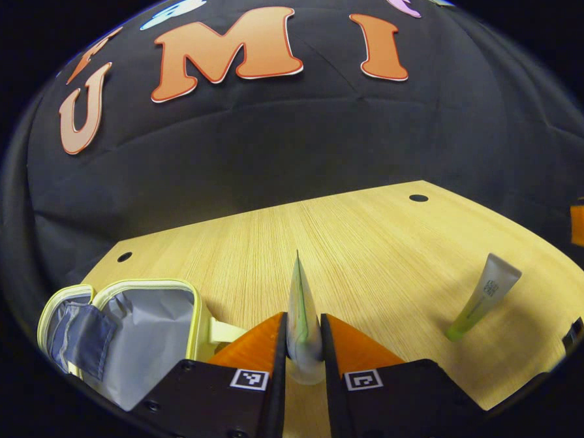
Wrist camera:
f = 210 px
1. What is the distance between the camera and the spot at (247, 306)?
268 mm.
2. How far away from the viewer does the light wood tabletop near (357, 248) sit?
349 mm.
3. Estimate the camera's range to the slim white-and-green skin care tube near (300, 307).
115 mm.
